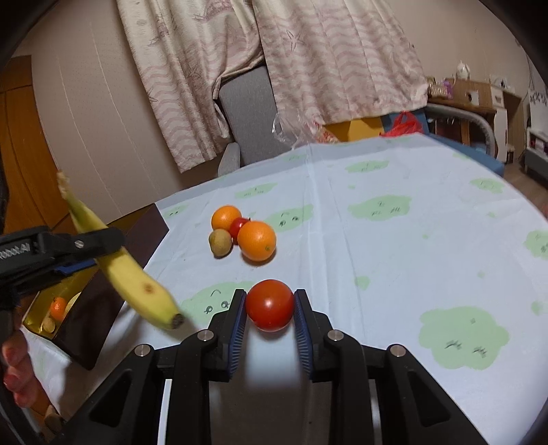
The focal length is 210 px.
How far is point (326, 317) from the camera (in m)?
0.094
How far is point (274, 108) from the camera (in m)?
0.854
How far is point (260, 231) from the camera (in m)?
0.180
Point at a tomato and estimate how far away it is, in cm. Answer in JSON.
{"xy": [270, 305], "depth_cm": 10.5}
